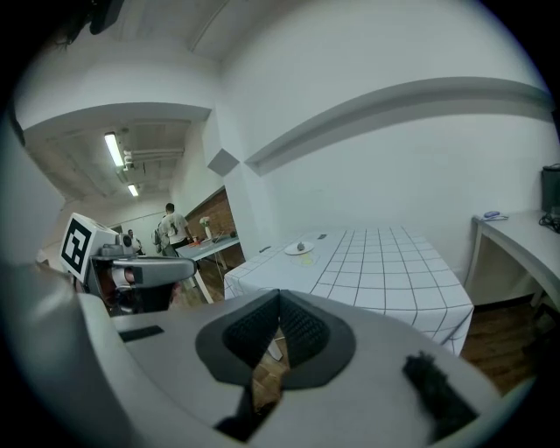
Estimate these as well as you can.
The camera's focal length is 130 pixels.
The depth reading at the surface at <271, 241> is 129 centimeters.
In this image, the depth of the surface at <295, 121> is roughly 69 centimeters.
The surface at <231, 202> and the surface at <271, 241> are 60 centimeters apart.
